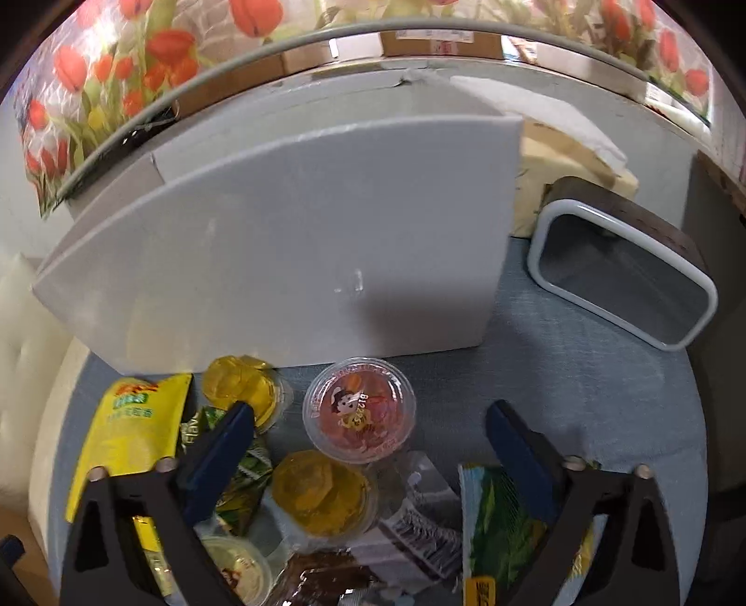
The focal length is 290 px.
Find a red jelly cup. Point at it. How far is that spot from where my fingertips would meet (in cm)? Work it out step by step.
Where the fingertips would meet: at (369, 401), depth ≈ 12.9 cm
Red jelly cup: at (359, 410), depth ≈ 11.1 cm
Ahead = object depth − fingertip depth = 11.1 − 12.9 = -1.8 cm
Right of the fingertips ≈ -0.4 cm
Down from the fingertips ≈ -0.1 cm
Straight-line distance = √(ahead² + right² + down²) = √((-1.8)² + (-0.4)² + (-0.1)²) = 1.8 cm
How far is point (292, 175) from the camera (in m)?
0.070
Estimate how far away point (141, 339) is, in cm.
13.2
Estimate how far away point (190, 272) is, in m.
0.095
